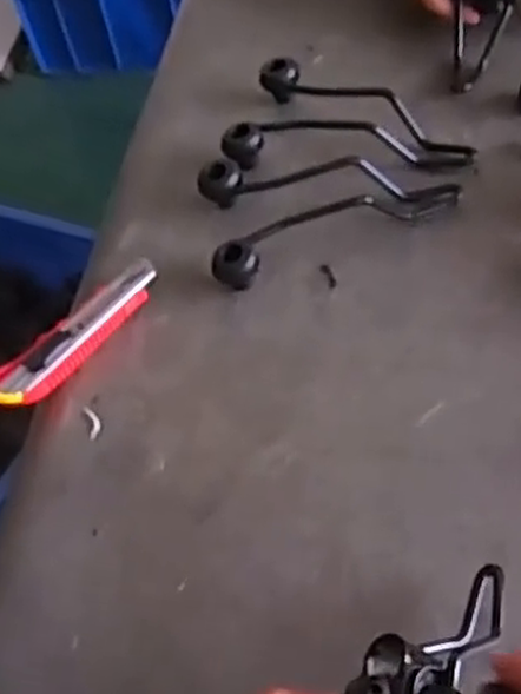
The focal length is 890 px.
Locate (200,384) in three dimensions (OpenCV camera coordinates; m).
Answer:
(-0.041, 0.027, 0.616)

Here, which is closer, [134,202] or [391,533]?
[391,533]

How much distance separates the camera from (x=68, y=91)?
204.3cm

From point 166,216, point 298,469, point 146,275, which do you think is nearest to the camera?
point 298,469

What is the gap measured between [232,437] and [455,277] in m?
0.204

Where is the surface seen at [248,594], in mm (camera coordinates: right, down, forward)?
(-7, 146, 514)

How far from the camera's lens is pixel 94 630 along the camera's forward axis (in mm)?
512

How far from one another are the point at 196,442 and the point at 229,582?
0.103 meters

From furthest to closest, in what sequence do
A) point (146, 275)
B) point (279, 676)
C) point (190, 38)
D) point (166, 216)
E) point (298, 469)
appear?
1. point (190, 38)
2. point (166, 216)
3. point (146, 275)
4. point (298, 469)
5. point (279, 676)

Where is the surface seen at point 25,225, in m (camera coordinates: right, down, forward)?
(-0.346, -0.177, 1.353)

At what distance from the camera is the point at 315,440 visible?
0.575 m

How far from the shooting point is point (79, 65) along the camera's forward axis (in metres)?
2.057

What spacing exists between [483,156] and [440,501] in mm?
305

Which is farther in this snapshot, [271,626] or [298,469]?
[298,469]

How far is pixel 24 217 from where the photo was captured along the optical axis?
1384mm

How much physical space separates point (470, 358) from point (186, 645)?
0.876ft

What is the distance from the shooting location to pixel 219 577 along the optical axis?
1.716ft

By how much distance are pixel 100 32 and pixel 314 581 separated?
67.67 inches

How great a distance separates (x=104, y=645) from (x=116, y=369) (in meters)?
0.201

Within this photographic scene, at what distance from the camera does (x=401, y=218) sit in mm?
680

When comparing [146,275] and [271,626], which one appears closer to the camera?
[271,626]

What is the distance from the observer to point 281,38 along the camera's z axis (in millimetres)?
846

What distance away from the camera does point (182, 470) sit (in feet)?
1.881
